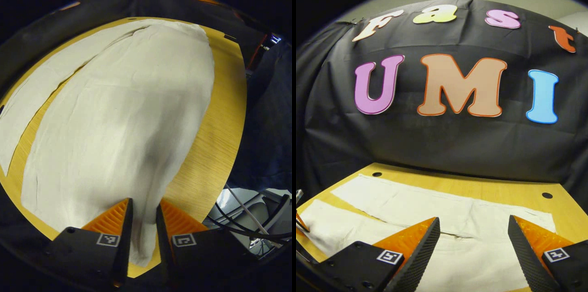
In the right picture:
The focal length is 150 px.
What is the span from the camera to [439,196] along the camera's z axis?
0.548 metres

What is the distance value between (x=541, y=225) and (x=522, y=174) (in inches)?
13.24

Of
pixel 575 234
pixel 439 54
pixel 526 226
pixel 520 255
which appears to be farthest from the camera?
pixel 439 54

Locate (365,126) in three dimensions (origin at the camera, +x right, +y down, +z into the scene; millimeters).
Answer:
(-388, -115, 663)

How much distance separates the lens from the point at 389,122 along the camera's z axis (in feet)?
2.125

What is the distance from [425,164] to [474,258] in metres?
0.527

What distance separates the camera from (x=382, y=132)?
2.210 feet

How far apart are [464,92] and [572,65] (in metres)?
0.660

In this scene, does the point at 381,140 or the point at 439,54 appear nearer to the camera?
the point at 439,54

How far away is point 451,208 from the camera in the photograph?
47.2 centimetres

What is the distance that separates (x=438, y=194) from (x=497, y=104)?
0.483 metres

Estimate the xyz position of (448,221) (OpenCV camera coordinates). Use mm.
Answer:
(11, 264, 403)

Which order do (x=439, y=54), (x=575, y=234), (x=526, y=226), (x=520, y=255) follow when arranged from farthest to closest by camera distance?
1. (x=439, y=54)
2. (x=575, y=234)
3. (x=526, y=226)
4. (x=520, y=255)

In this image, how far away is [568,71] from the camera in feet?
1.522

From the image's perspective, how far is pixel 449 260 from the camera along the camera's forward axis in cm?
24.8

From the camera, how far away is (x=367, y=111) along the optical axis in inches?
24.09

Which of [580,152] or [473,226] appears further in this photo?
[580,152]

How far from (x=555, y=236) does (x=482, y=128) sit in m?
0.562

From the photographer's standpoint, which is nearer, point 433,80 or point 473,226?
point 473,226

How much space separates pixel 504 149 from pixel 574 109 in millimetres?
459

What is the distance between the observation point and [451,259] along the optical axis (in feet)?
0.828

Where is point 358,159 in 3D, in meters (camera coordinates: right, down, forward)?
(-0.512, 0.077, 0.795)

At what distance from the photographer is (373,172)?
736 millimetres
